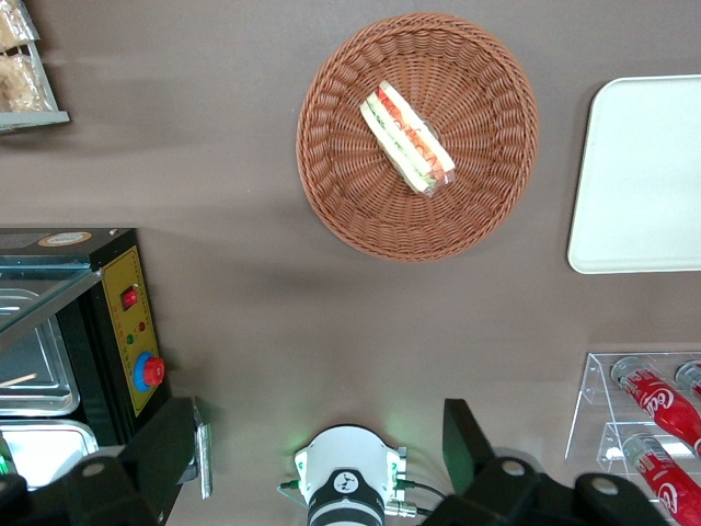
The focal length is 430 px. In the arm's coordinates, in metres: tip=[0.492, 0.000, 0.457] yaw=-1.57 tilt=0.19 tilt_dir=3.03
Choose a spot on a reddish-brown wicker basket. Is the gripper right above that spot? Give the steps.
Reddish-brown wicker basket: at (340, 207)
Spot straight below the gripper: (349, 193)
Gap right in the picture ≈ -0.012 m
Gap up in the picture ≈ -0.015 m
Picture right, in the arm's axes = (cos(yaw), sin(yaw)) = (cos(-1.57), sin(-1.57)) = (0.001, -1.000)
Picture up, in the arm's axes = (-sin(yaw), cos(yaw)) = (1.000, 0.001)
Move = gap right × picture right + gap up × picture up = -0.012 × (0.001, -1.000) + (-0.015) × (1.000, 0.001) = (-0.015, 0.012) m
New position = tip + move = (0.492, 0.000) + (-0.015, 0.012) = (0.477, 0.012) m
Distance to move = √((-0.015)² + 0.012²) = 0.019 m
Lined up (within 0.02 m)? 0.019 < 0.02, so yes
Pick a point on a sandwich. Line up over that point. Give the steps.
Sandwich: at (408, 138)
Spot straight below the gripper: (349, 193)
Gap right in the picture ≈ 0.069 m
Gap up in the picture ≈ 0.077 m
Picture right, in the arm's axes = (cos(yaw), sin(yaw)) = (cos(-1.57), sin(-1.57)) = (0.001, -1.000)
Picture up, in the arm's axes = (-sin(yaw), cos(yaw)) = (1.000, 0.001)
Move = gap right × picture right + gap up × picture up = 0.069 × (0.001, -1.000) + 0.077 × (1.000, 0.001) = (0.077, -0.069) m
New position = tip + move = (0.492, 0.000) + (0.077, -0.069) = (0.569, -0.069) m
Distance to move = √(0.077² + (-0.069)²) = 0.103 m
Lined up before the move (within 0.02 m)? 0.103 ≥ 0.02, so no
